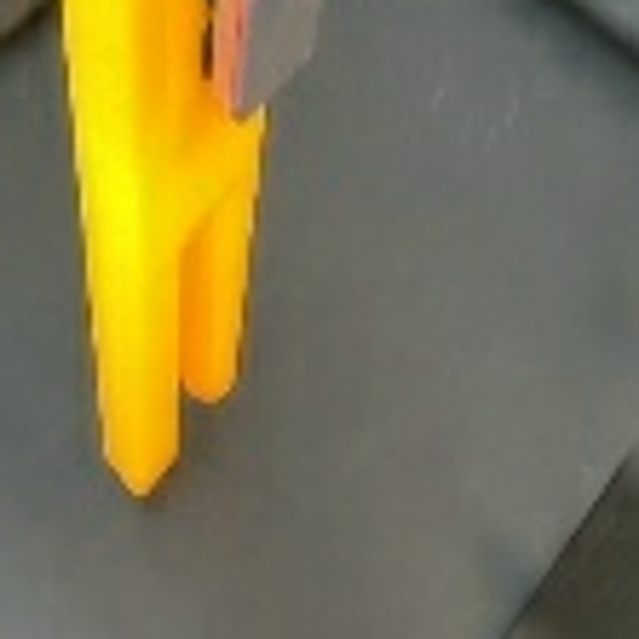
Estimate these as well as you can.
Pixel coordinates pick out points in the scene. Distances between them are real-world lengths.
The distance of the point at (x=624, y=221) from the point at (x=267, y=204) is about 0.112m.
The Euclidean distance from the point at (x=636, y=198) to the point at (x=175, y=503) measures 0.166m.
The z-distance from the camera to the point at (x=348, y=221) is 0.287m.
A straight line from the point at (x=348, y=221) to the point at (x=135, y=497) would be 0.094m long.
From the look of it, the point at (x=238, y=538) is 0.244m from the camera.
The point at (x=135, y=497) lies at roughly 0.242m from the camera.
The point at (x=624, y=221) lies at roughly 0.303m from the camera.
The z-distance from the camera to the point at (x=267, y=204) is 0.285m.
